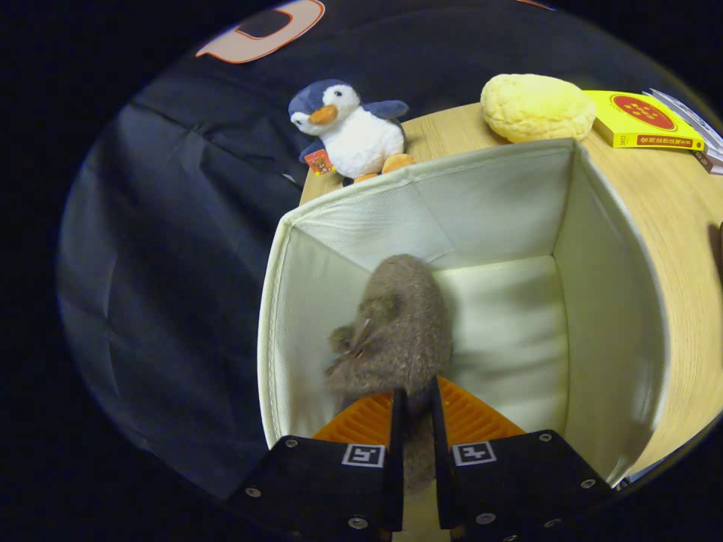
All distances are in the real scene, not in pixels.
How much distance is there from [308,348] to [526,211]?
177 mm

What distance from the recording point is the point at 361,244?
0.190m

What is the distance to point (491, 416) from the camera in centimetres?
7.6

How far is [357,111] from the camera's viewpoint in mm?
273

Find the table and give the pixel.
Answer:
(678, 218)

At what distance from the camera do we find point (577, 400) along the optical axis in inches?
4.43

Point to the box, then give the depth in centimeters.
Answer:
(603, 301), 8.4 centimeters

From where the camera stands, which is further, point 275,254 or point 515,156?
point 275,254

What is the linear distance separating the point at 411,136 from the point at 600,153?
0.319m

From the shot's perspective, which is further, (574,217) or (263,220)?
(263,220)

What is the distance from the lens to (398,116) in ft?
0.920

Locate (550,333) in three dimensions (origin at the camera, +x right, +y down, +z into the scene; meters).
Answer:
(0.167, 0.065, 0.168)

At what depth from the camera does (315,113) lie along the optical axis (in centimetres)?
25.0

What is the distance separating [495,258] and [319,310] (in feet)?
0.534

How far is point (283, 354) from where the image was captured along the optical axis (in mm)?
139

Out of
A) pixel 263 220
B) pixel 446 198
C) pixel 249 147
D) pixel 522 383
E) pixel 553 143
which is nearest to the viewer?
pixel 553 143

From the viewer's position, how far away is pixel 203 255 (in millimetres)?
591

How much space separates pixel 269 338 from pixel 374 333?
64mm

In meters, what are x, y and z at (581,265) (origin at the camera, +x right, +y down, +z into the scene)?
(0.140, -0.006, 0.114)
